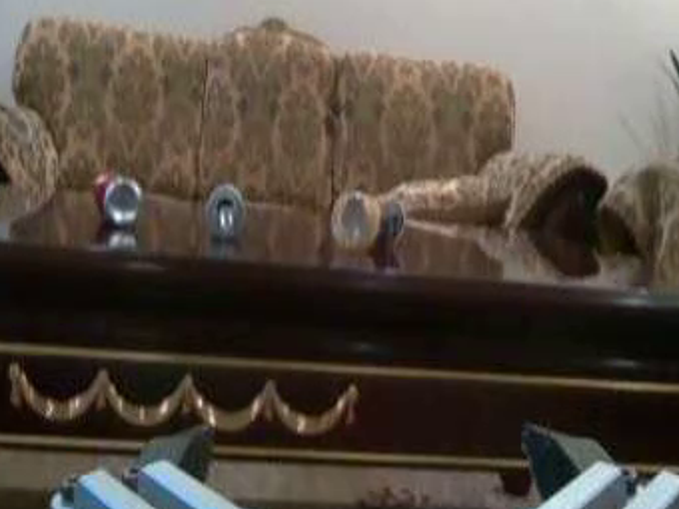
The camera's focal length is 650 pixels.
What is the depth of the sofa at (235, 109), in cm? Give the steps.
True size: about 203.3 cm
Edges: (14, 92), (512, 132)
Apparent size = sqrt((512 - 14)^2 + (132 - 92)^2) = 500 px
Depth = focal length * true size / apparent size = 650 * 203.3 / 500 = 264.3 cm
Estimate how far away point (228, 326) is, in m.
0.878
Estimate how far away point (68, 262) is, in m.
0.828
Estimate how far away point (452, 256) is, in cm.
106.7
